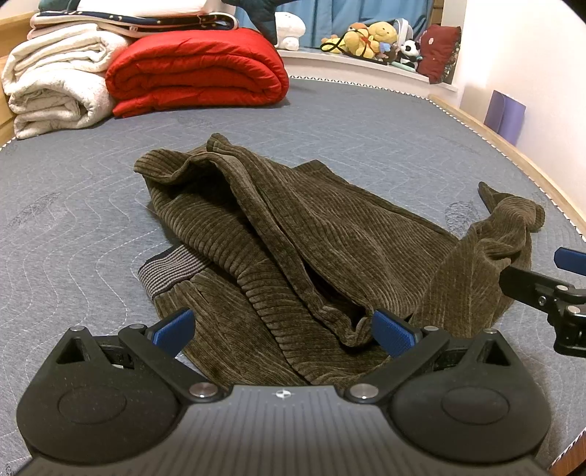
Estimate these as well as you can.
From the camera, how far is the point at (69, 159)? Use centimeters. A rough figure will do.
about 51cm
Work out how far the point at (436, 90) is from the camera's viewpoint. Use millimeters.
about 1200mm
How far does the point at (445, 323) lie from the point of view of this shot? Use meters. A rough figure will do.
about 0.21m
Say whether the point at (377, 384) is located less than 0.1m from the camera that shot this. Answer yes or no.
yes
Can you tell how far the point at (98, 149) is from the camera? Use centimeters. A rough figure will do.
about 55cm
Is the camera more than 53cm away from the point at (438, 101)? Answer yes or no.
yes
